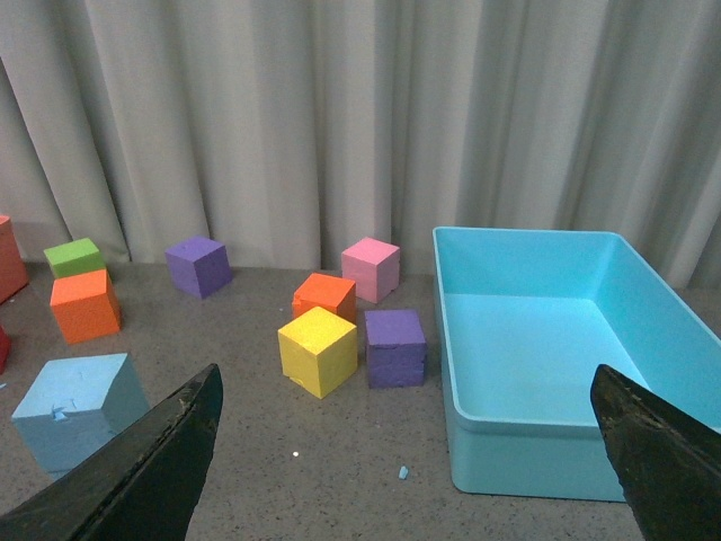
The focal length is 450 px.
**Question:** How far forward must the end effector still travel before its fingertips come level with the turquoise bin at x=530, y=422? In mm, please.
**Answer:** Approx. 142 mm.

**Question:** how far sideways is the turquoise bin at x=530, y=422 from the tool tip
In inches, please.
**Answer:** Right by 4.3 in.

